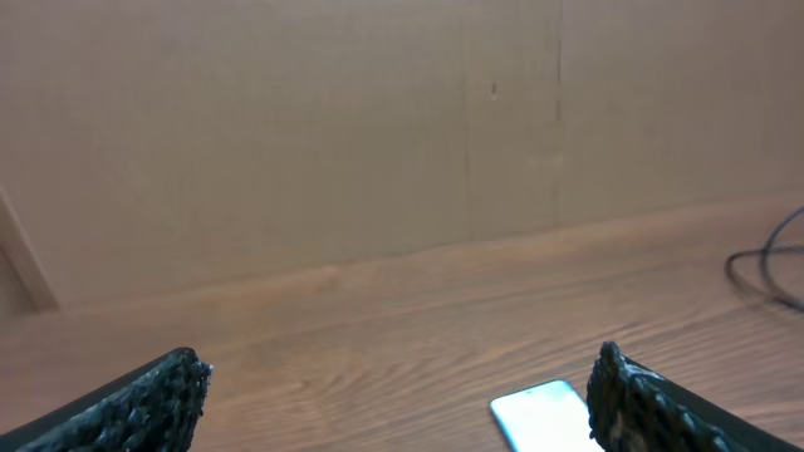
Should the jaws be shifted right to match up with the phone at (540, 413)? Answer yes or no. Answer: Yes
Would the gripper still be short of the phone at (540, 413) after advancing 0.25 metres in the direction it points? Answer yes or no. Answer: No
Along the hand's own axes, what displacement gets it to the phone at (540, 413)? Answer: 0.117 metres right / 0.222 metres down / 0.169 metres forward
